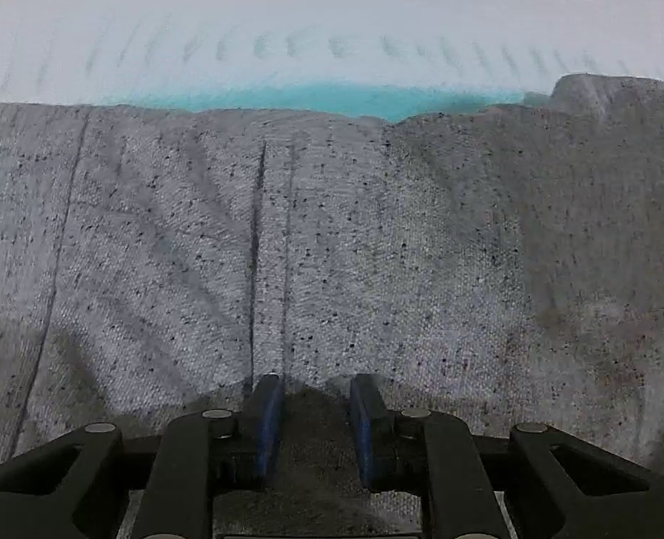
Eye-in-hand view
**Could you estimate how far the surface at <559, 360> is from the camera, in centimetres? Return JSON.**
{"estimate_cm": 15.3}

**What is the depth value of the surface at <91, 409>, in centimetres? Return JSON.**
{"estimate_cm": 13.7}

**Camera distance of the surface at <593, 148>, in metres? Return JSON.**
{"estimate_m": 0.192}

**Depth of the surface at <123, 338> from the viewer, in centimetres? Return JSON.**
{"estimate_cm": 14.6}

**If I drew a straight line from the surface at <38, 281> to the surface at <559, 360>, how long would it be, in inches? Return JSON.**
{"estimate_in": 6.5}

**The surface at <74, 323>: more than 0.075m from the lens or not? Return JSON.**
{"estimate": true}

